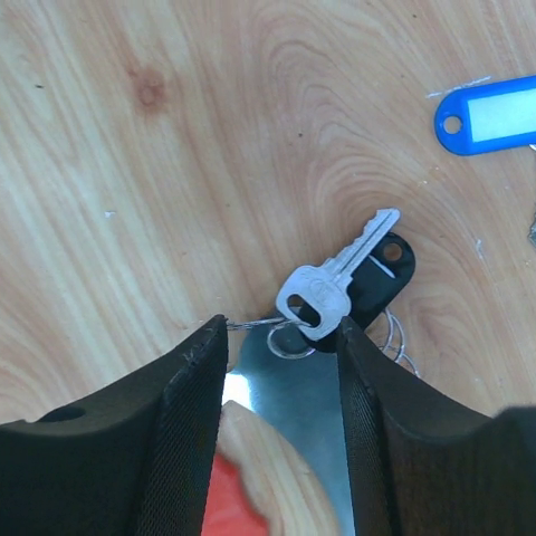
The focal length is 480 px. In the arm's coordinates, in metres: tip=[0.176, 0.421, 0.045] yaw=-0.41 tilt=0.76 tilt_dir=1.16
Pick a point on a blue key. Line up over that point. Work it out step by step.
Blue key: at (516, 112)
Going straight down, the gripper lands at: (283, 318)
Error right in the picture ≈ 0.077 m
Error up in the picture ≈ 0.068 m
Picture right, in the arm's axes = (cos(yaw), sin(yaw)) = (cos(-0.41), sin(-0.41)) = (0.917, -0.399)
Picture up, in the arm's axes = (-sin(yaw), cos(yaw)) = (0.399, 0.917)
Move = error right × picture right + error up × picture up = 0.077 × (0.917, -0.399) + 0.068 × (0.399, 0.917) = (0.098, 0.032) m
Target = tip + move = (0.176, 0.421) + (0.098, 0.032) = (0.274, 0.453) m
Distance to move = √(0.098² + 0.032²) = 0.103 m
Lined up before the move (within 0.02 m)? 0.103 ≥ 0.02, so no
